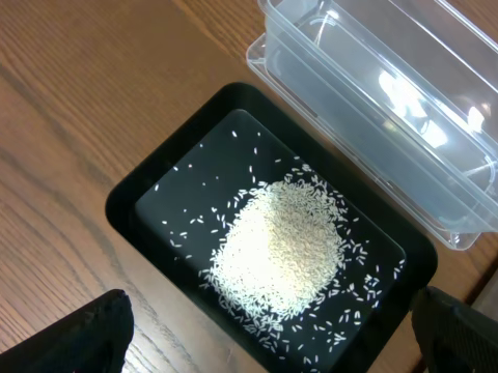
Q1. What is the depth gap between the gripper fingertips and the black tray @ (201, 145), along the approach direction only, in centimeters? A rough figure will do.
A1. 27

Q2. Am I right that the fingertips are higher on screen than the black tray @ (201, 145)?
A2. no

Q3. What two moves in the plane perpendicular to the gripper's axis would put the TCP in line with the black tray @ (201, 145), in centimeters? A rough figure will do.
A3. left: 7, down: 4

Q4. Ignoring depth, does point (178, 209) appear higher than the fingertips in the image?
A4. yes

